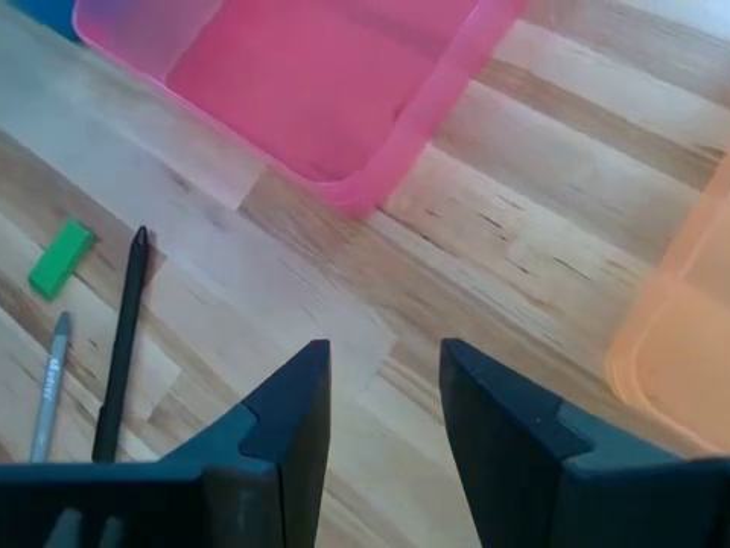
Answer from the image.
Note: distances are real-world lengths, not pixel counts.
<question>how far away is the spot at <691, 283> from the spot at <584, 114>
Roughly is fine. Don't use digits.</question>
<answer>Four inches.</answer>
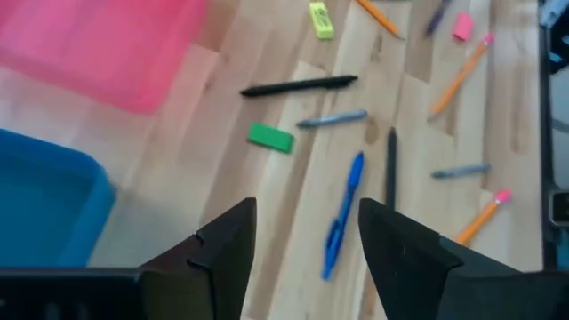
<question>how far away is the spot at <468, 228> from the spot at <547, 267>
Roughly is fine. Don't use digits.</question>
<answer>Five inches.</answer>
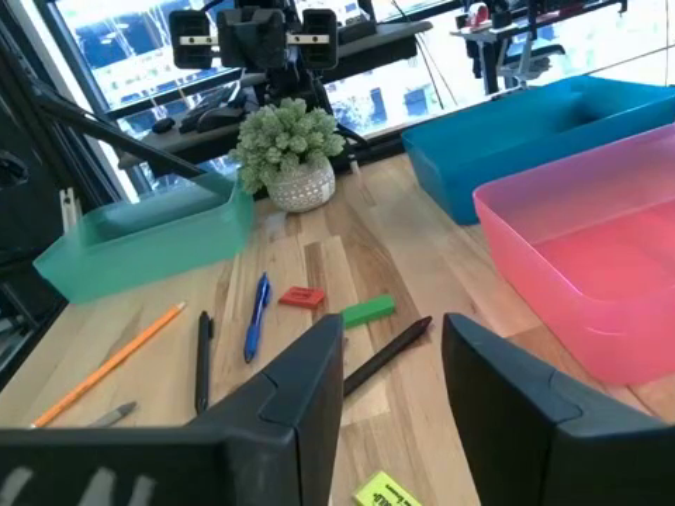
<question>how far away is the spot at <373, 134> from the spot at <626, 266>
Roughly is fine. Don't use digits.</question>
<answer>Twenty-one inches.</answer>
